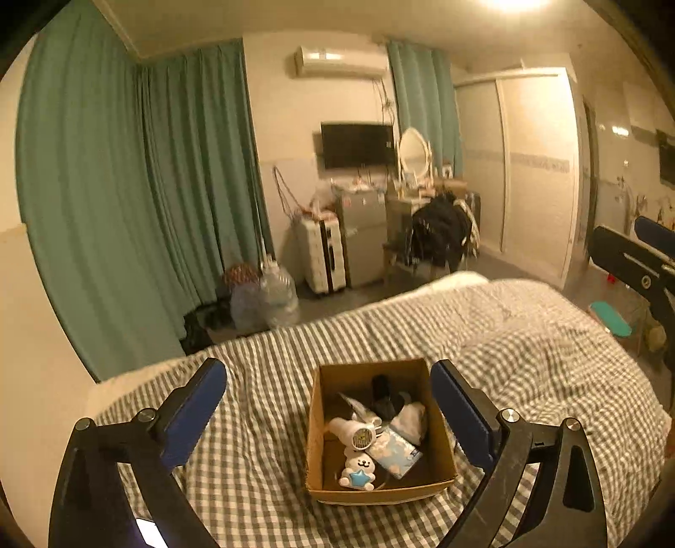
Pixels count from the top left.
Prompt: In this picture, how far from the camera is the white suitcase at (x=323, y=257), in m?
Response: 2.003

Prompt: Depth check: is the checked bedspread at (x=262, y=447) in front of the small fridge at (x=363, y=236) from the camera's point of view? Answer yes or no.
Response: yes

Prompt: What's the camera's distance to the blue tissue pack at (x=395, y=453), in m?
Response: 0.314

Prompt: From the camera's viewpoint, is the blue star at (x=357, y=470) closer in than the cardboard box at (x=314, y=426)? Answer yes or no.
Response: yes

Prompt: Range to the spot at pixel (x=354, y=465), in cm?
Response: 30.8

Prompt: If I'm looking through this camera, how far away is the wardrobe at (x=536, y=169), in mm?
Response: 1631

